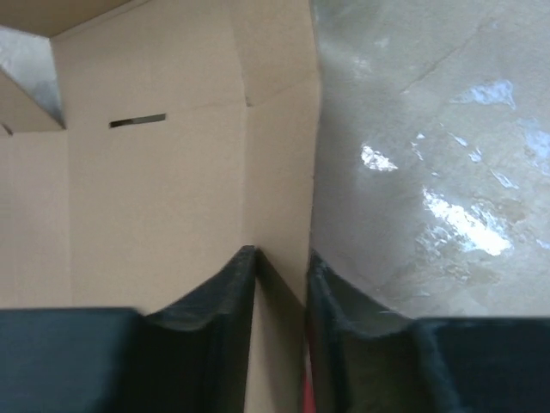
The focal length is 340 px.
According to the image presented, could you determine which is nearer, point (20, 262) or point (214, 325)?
point (214, 325)

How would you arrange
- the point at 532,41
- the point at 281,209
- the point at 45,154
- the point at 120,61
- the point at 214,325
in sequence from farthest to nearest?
the point at 45,154 > the point at 120,61 > the point at 532,41 > the point at 281,209 > the point at 214,325

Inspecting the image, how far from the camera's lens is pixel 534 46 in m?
0.17

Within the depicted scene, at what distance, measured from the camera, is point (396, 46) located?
0.19 metres

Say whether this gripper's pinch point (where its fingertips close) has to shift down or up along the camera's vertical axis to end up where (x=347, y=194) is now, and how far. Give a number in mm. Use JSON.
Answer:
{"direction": "up", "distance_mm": 28}

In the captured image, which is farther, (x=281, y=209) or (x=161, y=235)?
(x=161, y=235)

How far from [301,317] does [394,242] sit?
96 millimetres

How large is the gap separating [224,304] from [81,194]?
202 millimetres

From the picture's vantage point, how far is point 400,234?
7.55 inches

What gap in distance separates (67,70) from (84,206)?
0.312 ft

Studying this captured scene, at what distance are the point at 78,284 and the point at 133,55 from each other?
0.537 ft

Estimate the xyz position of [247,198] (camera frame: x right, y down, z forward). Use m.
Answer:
(-0.017, -0.007, 0.164)

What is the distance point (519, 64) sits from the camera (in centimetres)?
16.9

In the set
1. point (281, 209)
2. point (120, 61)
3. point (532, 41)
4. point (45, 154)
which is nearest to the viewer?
point (281, 209)

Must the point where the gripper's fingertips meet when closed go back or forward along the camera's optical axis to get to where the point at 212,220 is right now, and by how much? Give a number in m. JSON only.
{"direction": "forward", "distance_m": 0.031}

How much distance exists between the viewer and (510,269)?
17.6 cm

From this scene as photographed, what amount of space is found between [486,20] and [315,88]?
120mm

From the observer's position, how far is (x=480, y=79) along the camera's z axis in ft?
0.57

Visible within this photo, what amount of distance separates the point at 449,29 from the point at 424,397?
0.20 m

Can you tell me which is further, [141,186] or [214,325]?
[141,186]

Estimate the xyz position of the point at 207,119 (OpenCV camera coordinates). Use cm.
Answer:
(-3.9, -4.9, 17.9)

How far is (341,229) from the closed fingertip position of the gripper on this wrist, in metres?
0.06

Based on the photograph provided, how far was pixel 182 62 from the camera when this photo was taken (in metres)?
0.18

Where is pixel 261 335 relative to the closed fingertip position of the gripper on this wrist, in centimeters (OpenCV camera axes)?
(-0.7, 3.1, -1.5)

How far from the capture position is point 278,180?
136 mm

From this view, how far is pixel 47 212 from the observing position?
255 mm

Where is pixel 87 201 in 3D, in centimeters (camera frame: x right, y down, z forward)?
(-13.6, -0.7, 23.4)
